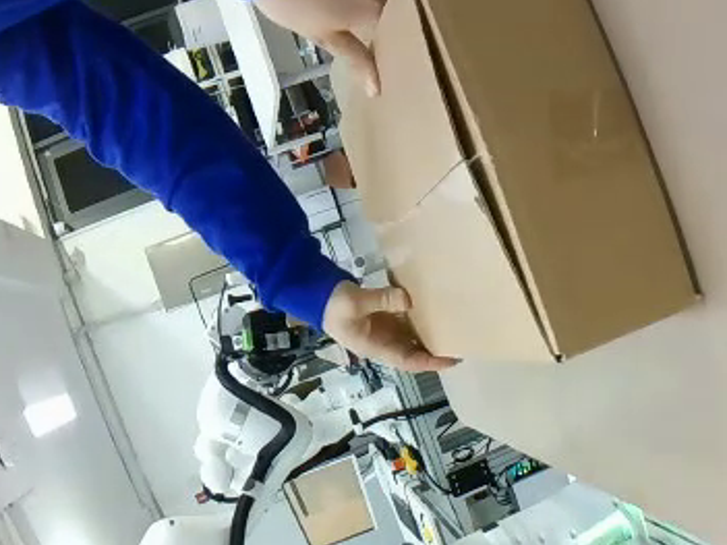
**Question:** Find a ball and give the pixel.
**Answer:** The camera can't see the ball from here.

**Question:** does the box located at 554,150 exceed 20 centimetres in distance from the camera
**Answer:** Yep.

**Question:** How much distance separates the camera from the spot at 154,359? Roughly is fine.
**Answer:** 564 centimetres.

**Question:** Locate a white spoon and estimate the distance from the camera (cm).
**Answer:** I'd need a view that shows the white spoon, and this one doesn't.

